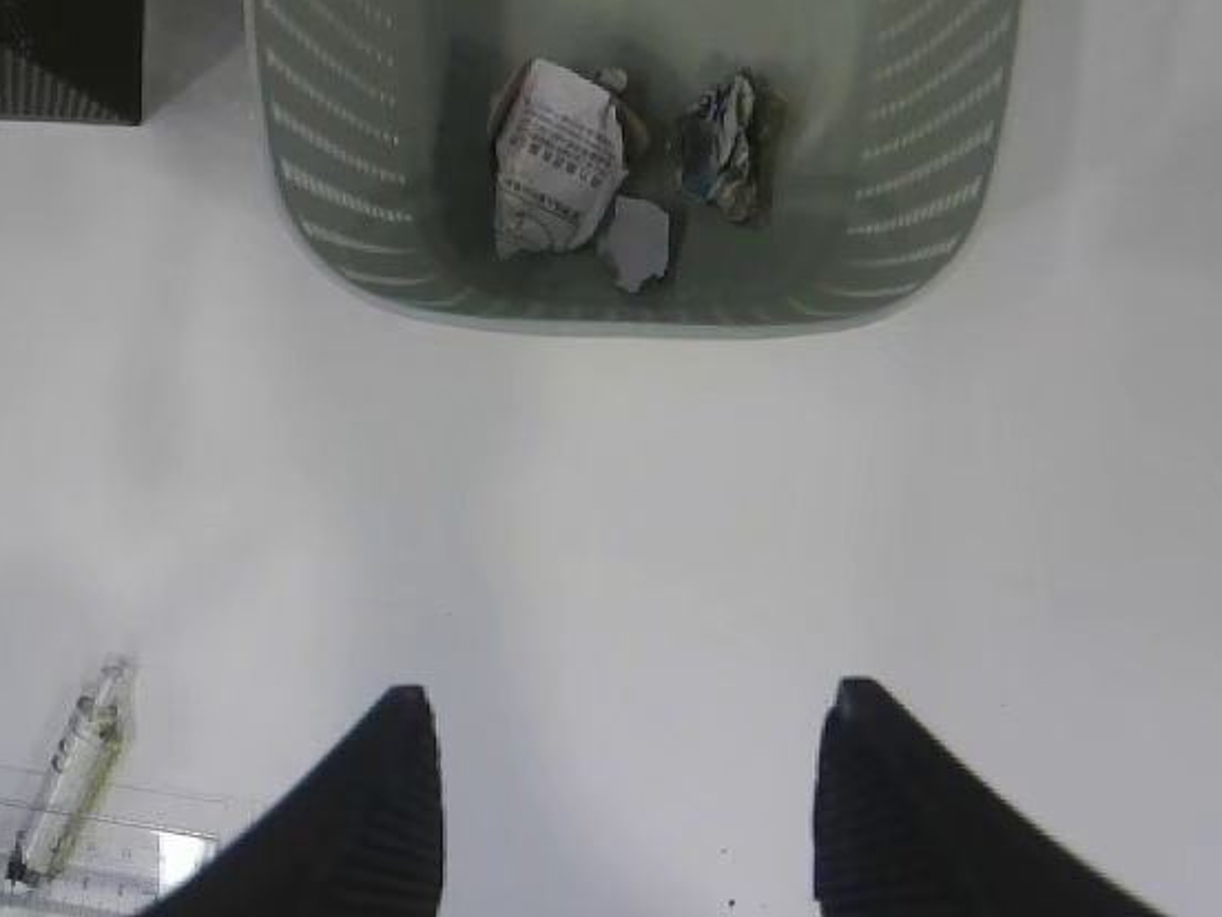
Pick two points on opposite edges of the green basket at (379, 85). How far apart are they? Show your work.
Actual size ≈ 14.6 cm
Edge pixels: (273, 163), (992, 163)
Size in pixels = 992 - 273 = 719 px
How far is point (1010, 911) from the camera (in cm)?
7.5
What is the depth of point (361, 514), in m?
0.312
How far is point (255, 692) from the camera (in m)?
0.314
